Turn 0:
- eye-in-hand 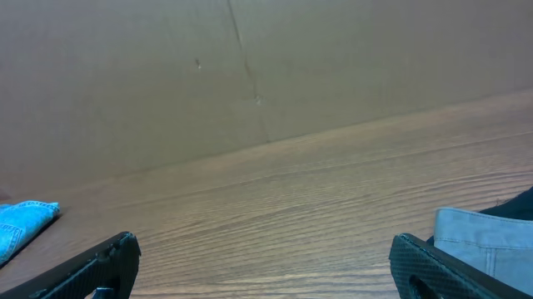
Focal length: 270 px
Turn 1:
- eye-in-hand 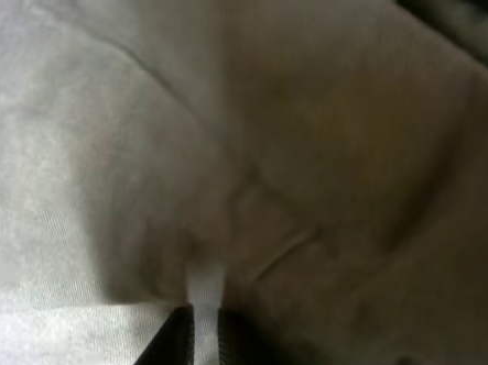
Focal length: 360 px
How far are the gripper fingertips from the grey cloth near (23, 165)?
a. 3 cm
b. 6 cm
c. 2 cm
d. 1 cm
b
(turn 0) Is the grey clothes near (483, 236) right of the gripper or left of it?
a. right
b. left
a
